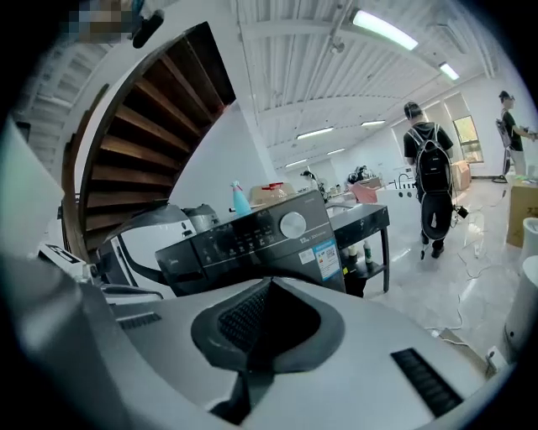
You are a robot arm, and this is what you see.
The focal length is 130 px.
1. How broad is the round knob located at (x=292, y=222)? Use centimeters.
6.5 centimeters wide.
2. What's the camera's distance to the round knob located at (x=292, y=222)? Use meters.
It's roughly 0.305 meters from the lens.
